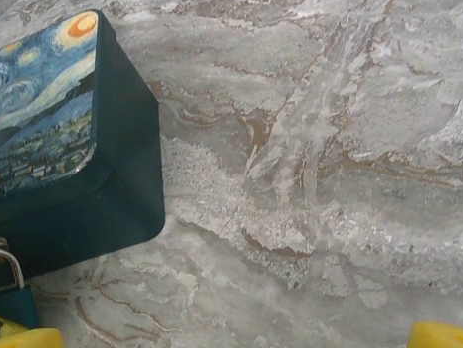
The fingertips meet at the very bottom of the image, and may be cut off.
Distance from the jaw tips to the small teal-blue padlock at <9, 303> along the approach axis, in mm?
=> Looks like 86 millimeters.
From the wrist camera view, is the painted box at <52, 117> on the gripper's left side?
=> Yes.
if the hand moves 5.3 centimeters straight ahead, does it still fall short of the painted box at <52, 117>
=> Yes.
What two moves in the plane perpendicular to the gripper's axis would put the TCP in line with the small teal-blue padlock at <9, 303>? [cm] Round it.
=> You'd move 11 centimeters left and 6 centimeters down.
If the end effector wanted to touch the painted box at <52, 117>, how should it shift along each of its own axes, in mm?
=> Go 89 millimeters left, 26 millimeters up and 120 millimeters forward.
